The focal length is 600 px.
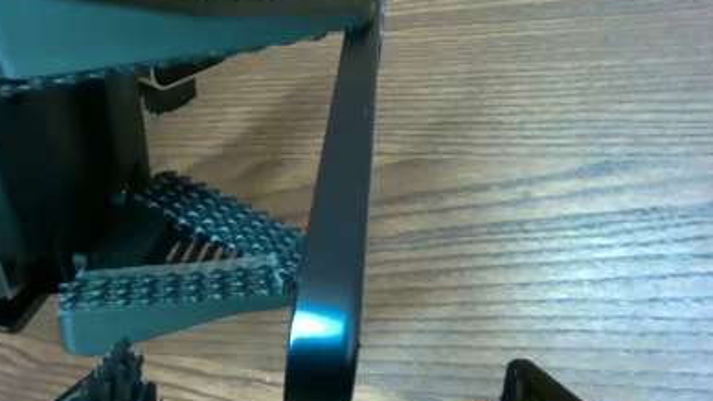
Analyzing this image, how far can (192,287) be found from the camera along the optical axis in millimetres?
163

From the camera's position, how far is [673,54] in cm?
29.9

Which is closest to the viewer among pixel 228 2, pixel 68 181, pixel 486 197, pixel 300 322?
pixel 300 322

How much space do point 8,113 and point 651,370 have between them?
0.260m

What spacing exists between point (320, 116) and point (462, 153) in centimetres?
8.8

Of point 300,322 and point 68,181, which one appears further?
point 68,181

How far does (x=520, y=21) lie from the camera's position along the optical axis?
0.330m

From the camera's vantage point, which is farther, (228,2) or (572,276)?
(572,276)

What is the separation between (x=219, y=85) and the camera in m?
0.383

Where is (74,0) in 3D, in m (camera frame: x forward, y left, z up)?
(0.110, 0.054, 0.038)

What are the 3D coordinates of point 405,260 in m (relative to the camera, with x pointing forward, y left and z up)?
(0.311, -0.025, -0.030)

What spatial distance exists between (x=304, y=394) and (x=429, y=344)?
0.770ft

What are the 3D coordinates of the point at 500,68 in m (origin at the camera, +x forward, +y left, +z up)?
(0.326, -0.078, 0.072)

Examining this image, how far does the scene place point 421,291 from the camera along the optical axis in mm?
303

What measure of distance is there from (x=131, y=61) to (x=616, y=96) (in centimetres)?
25.5

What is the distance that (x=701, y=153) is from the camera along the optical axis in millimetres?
282

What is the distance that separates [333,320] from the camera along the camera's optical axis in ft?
0.220

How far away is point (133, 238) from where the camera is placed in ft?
0.586

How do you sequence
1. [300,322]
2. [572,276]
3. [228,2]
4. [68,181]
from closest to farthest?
[300,322] → [228,2] → [68,181] → [572,276]

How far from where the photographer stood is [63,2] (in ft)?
0.361

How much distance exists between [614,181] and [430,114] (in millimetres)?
100

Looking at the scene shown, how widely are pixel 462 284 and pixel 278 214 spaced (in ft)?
0.363

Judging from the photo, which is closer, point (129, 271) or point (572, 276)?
point (129, 271)
